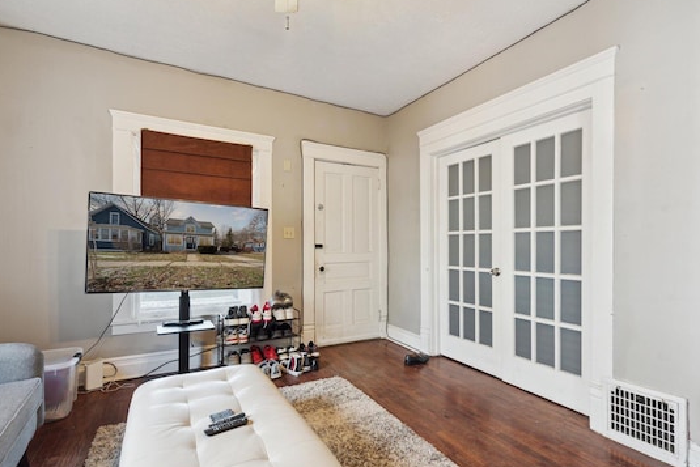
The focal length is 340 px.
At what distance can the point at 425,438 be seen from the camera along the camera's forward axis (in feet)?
6.47

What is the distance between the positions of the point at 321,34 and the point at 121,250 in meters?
2.14

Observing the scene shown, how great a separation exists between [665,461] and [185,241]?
10.7ft

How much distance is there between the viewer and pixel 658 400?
1.76 metres

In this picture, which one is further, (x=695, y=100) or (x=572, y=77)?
(x=572, y=77)

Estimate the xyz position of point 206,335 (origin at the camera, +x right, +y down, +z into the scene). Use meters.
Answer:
(-1.31, 0.94, 3.22)

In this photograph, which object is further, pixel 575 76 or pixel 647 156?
pixel 575 76

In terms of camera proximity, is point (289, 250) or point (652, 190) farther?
point (289, 250)

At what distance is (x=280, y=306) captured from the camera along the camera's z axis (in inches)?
132

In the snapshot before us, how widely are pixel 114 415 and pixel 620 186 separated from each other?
3.57 m

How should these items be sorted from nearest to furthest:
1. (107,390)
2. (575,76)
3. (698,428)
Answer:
1. (698,428)
2. (575,76)
3. (107,390)

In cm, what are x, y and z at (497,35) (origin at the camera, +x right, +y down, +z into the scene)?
(114, -152, 260)

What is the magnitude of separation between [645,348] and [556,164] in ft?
4.32

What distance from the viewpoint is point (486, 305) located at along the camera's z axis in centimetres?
303

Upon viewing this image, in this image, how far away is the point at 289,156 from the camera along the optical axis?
12.2 feet

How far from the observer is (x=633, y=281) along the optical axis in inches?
75.6

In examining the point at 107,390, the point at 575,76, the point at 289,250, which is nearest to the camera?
the point at 575,76

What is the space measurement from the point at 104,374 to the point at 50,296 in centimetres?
74

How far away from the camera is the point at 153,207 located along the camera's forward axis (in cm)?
254

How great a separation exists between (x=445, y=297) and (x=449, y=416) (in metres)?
1.41

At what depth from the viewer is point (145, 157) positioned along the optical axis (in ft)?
10.0

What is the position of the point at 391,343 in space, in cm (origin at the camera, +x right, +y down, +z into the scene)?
(50, 129, 396)

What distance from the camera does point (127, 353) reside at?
118 inches
